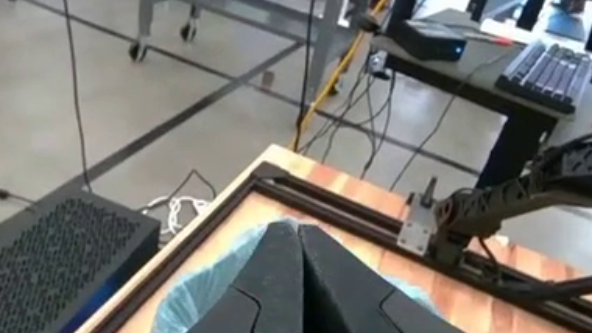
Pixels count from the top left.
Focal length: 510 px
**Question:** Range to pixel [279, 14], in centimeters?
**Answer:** 329.8 centimeters

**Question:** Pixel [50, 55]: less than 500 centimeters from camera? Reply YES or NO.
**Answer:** YES

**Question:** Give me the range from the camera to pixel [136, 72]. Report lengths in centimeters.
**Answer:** 308.3 centimeters

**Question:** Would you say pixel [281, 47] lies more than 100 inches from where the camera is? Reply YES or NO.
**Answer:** YES

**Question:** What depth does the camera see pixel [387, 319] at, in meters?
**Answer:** 0.066 meters

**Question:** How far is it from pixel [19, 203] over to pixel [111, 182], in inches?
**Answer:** 14.8 inches

